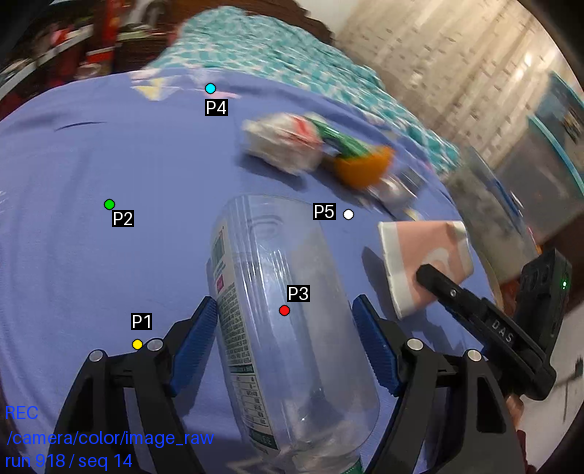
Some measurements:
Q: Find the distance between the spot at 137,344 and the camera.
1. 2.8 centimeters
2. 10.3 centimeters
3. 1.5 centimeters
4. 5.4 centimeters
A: 2
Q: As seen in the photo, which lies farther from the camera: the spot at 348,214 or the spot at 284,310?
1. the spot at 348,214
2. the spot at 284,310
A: 1
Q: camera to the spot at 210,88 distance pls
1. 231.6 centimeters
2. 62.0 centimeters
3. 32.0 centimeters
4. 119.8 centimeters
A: 3
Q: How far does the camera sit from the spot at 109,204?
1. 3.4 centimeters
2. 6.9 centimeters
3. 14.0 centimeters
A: 3
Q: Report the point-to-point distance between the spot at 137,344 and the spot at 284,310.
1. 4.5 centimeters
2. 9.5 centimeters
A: 2
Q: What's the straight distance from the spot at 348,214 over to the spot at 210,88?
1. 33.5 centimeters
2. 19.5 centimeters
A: 1
